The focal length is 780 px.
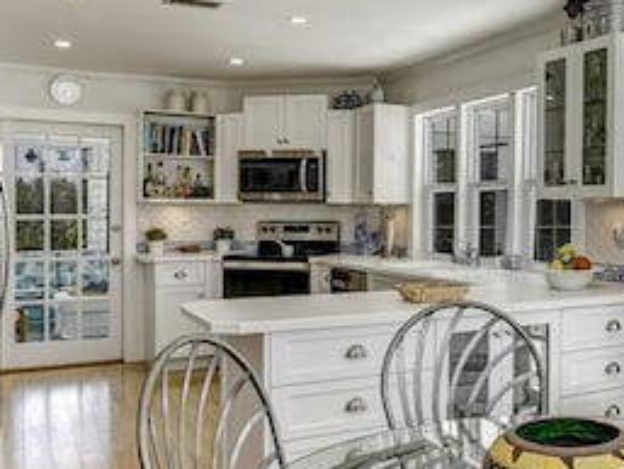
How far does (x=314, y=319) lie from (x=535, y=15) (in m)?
2.39

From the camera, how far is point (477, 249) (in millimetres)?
5191

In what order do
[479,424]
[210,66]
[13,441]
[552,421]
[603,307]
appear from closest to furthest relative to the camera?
[552,421]
[479,424]
[603,307]
[13,441]
[210,66]

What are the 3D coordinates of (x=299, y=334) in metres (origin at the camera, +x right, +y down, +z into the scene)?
(-0.02, 0.35, 2.86)

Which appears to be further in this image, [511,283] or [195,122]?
[195,122]

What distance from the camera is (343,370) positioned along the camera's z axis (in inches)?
115

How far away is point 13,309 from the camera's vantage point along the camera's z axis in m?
6.66

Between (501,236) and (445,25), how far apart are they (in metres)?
1.39

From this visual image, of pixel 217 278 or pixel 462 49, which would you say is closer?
pixel 462 49

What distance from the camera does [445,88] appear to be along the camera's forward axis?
5.53 meters

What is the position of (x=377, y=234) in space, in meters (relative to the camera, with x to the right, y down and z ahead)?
(0.58, 0.00, 6.66)

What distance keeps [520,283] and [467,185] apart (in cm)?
138

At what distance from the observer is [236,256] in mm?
6747

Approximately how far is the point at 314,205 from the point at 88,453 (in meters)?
3.18

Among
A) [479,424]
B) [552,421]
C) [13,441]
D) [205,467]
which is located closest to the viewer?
[552,421]

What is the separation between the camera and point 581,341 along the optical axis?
334cm

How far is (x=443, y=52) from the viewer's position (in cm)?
532

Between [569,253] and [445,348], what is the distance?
1.55 meters

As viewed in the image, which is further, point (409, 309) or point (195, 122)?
point (195, 122)

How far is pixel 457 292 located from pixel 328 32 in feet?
7.69

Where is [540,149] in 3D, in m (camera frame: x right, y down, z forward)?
(1.24, -0.46, 4.07)

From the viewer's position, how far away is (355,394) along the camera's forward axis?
2.95 m

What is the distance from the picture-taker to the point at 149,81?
691 cm
